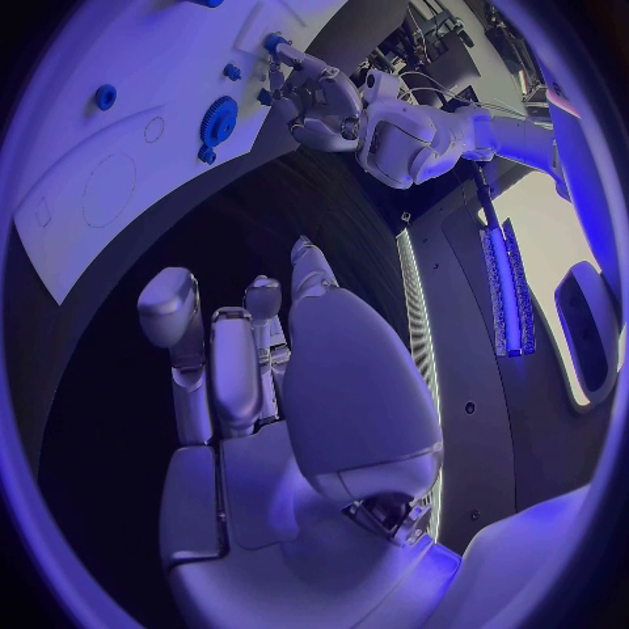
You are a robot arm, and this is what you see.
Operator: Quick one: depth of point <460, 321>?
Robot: About 114.8 cm from the camera.
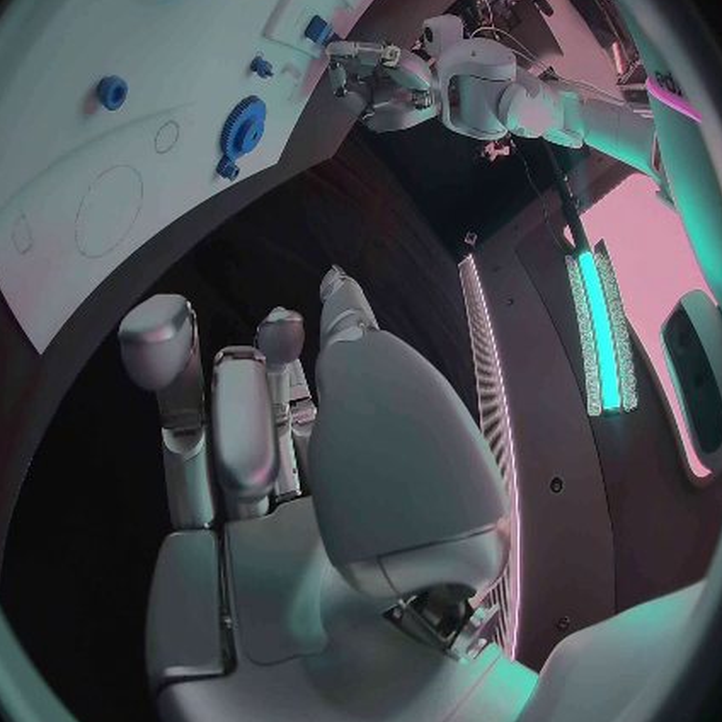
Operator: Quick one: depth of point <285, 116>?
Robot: About 24.0 cm from the camera.
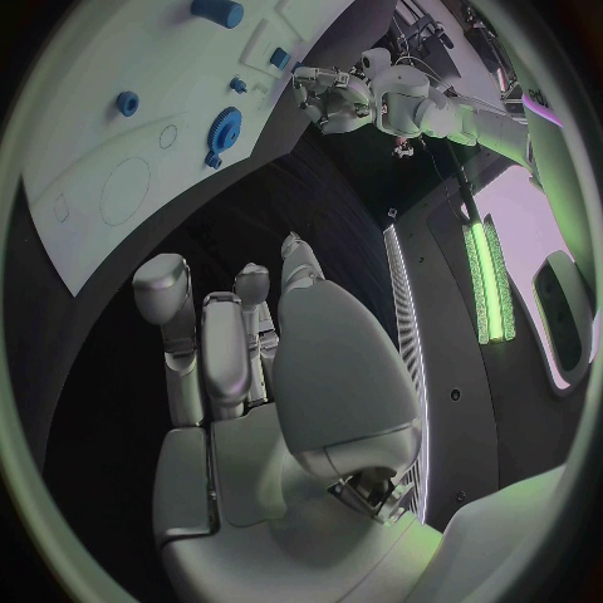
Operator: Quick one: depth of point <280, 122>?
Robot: About 36.2 cm from the camera.
